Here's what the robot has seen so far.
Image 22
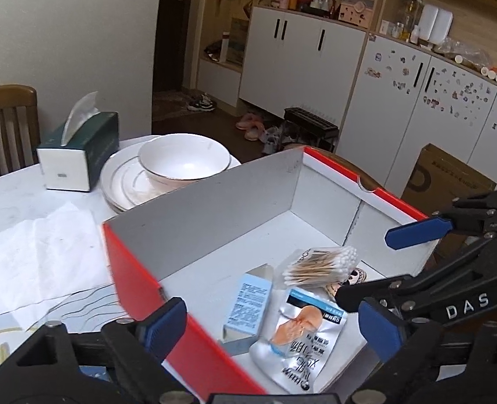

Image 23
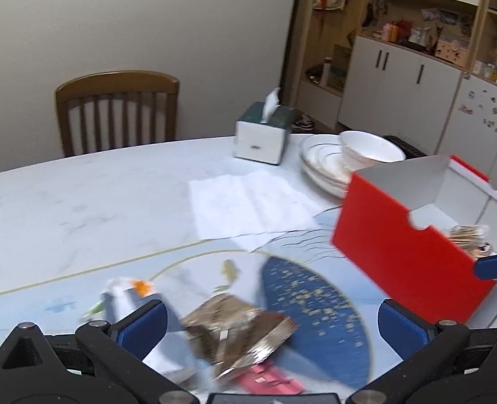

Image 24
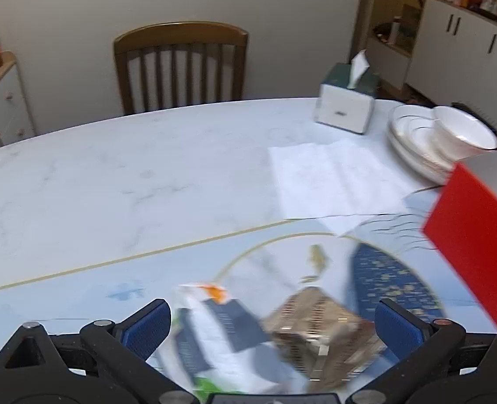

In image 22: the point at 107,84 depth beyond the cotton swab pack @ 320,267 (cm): 79
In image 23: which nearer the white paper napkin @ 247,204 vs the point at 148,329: point at 148,329
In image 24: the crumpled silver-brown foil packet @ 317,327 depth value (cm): 22
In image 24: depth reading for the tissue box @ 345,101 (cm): 50
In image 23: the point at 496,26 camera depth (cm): 149
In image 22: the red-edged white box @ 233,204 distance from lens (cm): 38
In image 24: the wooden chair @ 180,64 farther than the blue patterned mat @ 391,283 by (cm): 78
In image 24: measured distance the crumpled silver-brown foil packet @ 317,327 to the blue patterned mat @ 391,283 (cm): 13
